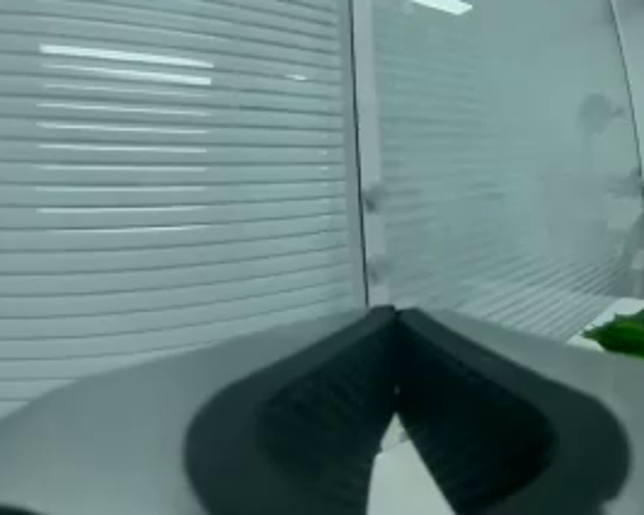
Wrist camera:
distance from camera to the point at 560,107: 66.8 centimetres
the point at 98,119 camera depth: 35.6 centimetres
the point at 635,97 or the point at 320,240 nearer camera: The point at 320,240
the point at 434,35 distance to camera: 50.0 centimetres
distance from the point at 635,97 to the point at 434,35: 97.6 centimetres
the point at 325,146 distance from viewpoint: 46.2 centimetres
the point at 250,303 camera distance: 45.4 centimetres
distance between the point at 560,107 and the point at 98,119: 86.9 centimetres
